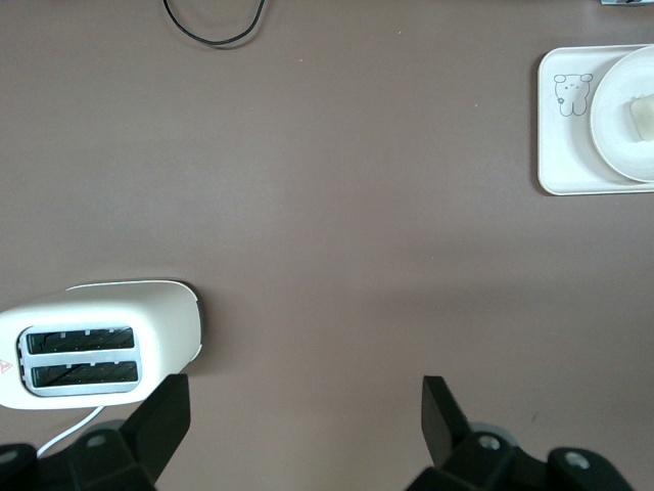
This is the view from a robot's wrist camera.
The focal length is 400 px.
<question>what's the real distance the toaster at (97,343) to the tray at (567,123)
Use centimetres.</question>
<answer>~74.3 cm</answer>
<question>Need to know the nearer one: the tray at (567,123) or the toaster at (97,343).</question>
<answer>the toaster</answer>
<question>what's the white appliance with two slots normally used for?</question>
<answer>toasting bread</answer>
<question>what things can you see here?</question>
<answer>a toaster, a tray, a plate with something white on it, cables and black gripper parts</answer>
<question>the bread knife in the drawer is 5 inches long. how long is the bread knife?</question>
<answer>the bread knife is 5 inches long.</answer>
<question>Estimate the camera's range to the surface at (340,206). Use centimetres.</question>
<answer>~61.8 cm</answer>
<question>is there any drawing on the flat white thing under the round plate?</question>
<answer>yes, it has a simple line drawing of an animal that looks like a bear or dog.</answer>
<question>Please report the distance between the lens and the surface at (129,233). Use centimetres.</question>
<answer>~61.8 cm</answer>
